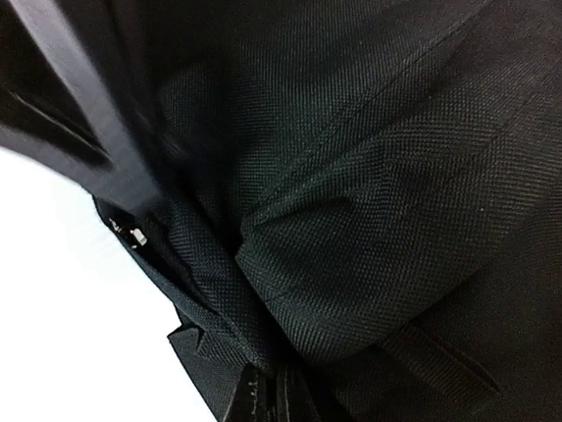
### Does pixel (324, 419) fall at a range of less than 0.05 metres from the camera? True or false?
false

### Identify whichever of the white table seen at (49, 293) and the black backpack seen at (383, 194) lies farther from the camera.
Probably the white table.

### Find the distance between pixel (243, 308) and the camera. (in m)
Maybe 0.097 metres.

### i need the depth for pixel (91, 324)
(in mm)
177 millimetres.

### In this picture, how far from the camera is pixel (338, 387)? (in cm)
10.1 centimetres or so.

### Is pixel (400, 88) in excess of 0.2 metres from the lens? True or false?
false

